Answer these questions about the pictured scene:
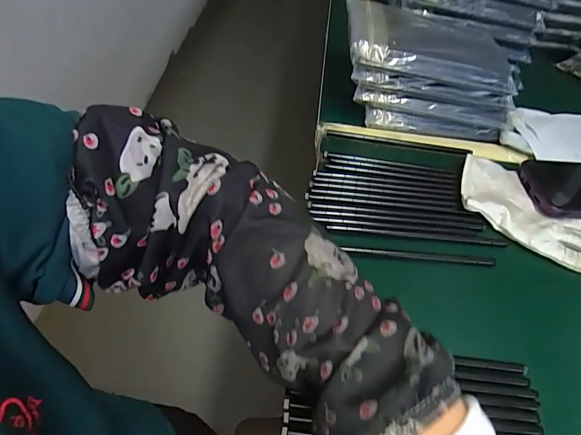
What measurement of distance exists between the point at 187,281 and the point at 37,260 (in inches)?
3.65

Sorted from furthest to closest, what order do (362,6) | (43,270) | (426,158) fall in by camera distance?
(362,6)
(426,158)
(43,270)

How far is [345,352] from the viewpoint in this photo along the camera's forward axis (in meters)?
0.174

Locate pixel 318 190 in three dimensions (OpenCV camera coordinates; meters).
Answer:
(0.029, -0.028, 0.376)

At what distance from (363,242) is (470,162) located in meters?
0.167

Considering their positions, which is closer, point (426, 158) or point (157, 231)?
point (157, 231)

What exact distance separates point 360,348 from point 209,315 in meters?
0.533

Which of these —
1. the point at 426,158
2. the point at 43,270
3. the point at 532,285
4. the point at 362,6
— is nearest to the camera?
the point at 43,270

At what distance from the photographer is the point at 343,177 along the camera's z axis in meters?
0.388

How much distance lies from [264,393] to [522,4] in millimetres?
841

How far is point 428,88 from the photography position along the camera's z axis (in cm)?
42.0

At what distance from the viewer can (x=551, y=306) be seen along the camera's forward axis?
333 mm

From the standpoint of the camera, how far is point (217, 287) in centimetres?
20.3

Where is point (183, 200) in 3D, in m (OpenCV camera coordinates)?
(-0.054, -0.009, 0.193)

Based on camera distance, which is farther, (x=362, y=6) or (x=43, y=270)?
(x=362, y=6)

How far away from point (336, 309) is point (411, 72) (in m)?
0.324

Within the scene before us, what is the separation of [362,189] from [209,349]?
455 mm

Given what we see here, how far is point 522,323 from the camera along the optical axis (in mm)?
332

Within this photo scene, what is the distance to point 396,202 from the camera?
14.63 inches

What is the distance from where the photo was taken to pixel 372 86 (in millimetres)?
424

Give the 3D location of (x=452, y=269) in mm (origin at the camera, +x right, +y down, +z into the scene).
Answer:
(148, 47, 333)

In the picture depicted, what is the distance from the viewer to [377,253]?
1.077 feet
